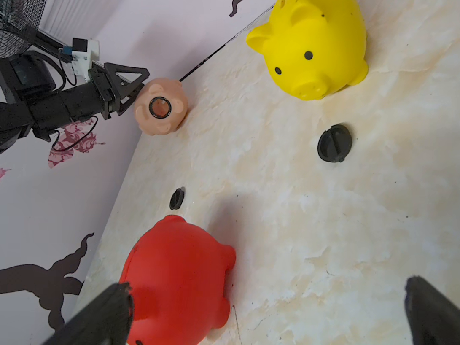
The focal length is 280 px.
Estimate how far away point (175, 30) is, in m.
0.691
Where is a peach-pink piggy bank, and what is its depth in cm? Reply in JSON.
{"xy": [160, 106], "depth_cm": 60.7}
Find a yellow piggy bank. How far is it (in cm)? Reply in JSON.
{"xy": [312, 39], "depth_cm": 24.7}
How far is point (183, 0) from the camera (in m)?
0.623
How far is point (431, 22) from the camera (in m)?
0.265
